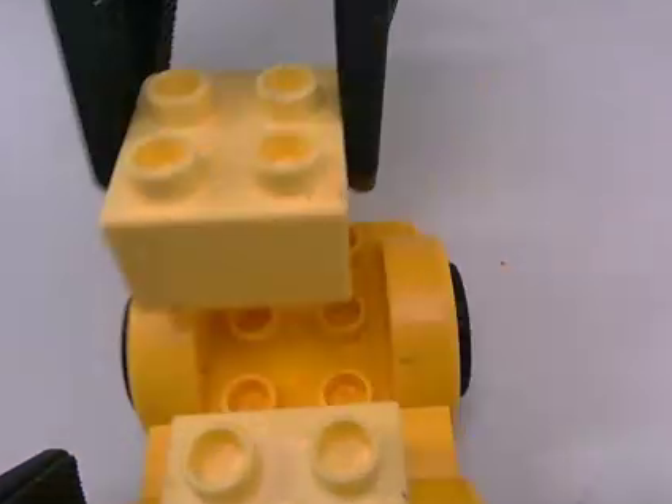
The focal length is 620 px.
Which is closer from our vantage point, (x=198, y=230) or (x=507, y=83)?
(x=198, y=230)

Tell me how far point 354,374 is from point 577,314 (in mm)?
61

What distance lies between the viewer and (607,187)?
155 mm

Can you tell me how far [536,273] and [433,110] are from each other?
6.0cm

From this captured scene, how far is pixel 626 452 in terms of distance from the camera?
0.12 meters

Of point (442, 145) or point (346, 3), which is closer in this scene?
point (346, 3)

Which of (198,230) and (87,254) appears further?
(87,254)

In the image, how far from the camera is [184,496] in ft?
0.26

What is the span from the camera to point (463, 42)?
0.20 m

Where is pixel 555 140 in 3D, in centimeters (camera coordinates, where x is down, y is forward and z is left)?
(-3.1, 16.6, -6.0)

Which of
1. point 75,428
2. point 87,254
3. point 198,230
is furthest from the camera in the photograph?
point 87,254

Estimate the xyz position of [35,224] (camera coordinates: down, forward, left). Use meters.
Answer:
(-0.007, 0.159, 0.074)

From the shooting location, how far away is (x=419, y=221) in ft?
0.50

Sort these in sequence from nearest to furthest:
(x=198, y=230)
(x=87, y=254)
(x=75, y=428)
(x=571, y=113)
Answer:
(x=198, y=230)
(x=75, y=428)
(x=87, y=254)
(x=571, y=113)

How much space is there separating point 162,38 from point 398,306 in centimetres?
7.0

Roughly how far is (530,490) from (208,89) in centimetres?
8.9

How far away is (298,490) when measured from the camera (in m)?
0.08

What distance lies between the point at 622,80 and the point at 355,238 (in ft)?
0.38

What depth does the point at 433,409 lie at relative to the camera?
0.10m

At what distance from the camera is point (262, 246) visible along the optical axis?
0.08 meters

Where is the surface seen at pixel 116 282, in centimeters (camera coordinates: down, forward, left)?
(0.7, 14.7, 5.0)

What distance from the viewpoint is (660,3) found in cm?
20.2

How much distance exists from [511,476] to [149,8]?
110 millimetres
